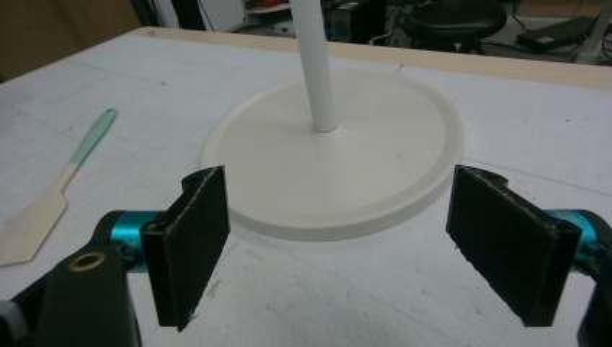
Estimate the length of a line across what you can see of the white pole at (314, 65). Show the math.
True size ≈ 1.7 cm
Edge pixels: (303, 67), (328, 63)
Apparent size = √((328 − 303)² + (67 − 63)²) = 25 px
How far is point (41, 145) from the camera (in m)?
0.335
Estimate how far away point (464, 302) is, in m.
0.147
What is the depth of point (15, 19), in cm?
147.0
